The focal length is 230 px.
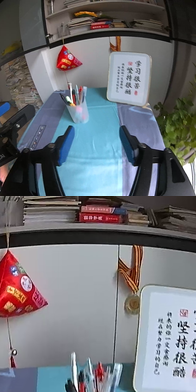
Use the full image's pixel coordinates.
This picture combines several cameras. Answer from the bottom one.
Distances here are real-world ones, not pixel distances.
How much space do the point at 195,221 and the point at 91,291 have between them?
1.758 ft

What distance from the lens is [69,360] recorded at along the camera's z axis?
76.7cm

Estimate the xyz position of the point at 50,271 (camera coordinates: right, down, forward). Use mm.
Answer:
(-146, -72, 696)

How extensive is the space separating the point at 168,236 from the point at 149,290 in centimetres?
35.1

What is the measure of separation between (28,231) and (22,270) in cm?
14.2

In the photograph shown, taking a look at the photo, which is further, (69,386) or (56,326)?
(56,326)

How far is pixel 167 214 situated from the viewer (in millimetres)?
858

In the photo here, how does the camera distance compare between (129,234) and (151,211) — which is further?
(151,211)

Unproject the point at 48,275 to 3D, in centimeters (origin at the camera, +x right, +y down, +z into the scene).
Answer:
(-15.5, -6.1, 69.8)

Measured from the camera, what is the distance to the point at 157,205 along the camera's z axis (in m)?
0.984

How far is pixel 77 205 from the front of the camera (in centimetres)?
72.2

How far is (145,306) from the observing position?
47.7 cm

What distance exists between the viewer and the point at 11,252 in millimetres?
664

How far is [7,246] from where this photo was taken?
0.667 m

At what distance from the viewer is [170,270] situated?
0.750 metres

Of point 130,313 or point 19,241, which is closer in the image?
point 19,241

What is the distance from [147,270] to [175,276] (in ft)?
0.353
